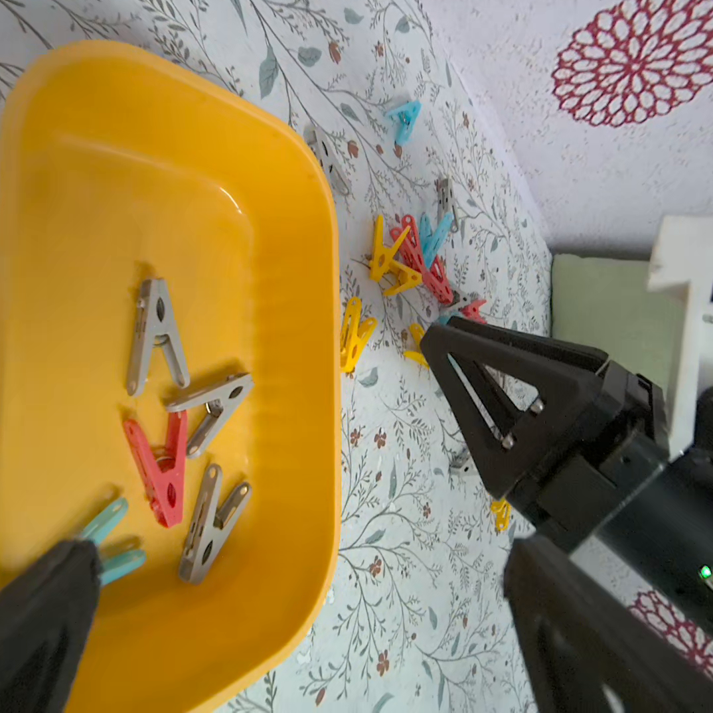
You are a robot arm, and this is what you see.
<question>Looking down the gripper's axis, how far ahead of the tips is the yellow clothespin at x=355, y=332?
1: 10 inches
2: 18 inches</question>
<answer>1</answer>
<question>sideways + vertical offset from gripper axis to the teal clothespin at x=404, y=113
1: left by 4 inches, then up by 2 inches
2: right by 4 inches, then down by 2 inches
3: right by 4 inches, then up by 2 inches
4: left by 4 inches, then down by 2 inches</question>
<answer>3</answer>
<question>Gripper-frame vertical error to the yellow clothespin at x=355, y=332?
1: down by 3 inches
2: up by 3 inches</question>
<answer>1</answer>
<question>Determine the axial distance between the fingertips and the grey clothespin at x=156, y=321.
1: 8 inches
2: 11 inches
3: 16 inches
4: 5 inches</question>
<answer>4</answer>
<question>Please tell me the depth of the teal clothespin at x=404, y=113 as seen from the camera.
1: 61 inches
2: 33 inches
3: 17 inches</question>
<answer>3</answer>
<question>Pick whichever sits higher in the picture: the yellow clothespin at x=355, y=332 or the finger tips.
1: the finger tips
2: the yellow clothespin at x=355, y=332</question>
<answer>2</answer>
